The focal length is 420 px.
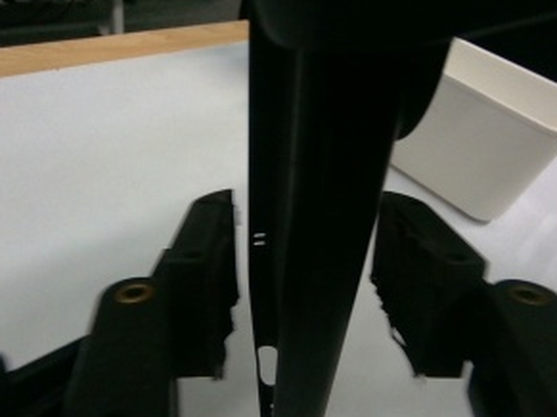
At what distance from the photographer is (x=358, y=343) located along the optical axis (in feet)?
0.767

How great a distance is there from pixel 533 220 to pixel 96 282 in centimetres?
35.1

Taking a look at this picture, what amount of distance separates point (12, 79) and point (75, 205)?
0.556 feet

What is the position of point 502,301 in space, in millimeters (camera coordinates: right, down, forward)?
(37, 15, 69)

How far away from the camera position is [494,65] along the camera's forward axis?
1.229 feet

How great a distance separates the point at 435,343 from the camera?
0.081 meters

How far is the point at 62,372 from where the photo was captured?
66mm

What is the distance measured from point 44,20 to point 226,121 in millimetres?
1905

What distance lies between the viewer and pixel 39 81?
1.155ft

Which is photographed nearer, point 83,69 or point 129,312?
point 129,312

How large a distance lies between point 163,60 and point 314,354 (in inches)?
16.05

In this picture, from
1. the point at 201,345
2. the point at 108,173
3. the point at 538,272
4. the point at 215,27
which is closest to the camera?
the point at 201,345

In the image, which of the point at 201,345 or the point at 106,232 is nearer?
the point at 201,345

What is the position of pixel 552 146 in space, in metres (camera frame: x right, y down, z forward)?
(0.186, -0.042, 0.285)

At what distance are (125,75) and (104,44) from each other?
111 mm

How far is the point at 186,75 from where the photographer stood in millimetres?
416

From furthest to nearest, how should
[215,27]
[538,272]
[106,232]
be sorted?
[215,27], [538,272], [106,232]

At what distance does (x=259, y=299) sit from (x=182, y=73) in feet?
1.083

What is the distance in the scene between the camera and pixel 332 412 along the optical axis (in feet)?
0.662

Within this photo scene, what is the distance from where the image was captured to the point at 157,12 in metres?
2.129

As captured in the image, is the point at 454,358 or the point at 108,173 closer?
the point at 454,358

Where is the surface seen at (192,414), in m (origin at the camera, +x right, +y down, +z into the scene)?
(-0.039, 0.094, 0.186)

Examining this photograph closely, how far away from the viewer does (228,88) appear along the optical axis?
414mm
